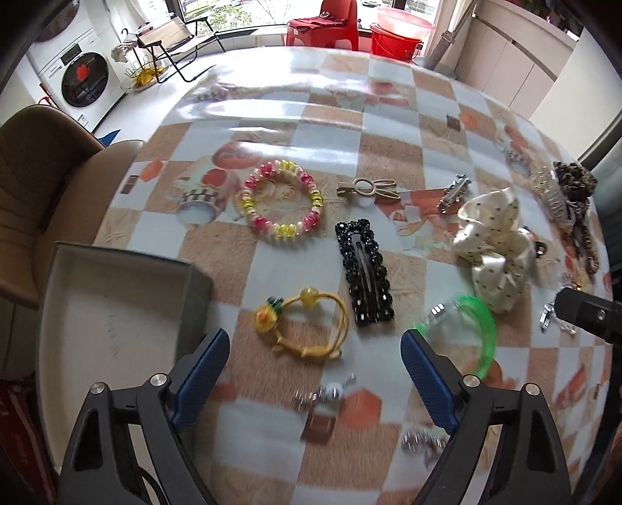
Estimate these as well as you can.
(1) What would you say the width of the black hair clip at pixel column 366, row 272 is, in cm? Roughly is fine. Tell me briefly.
Solution: About 3 cm across.
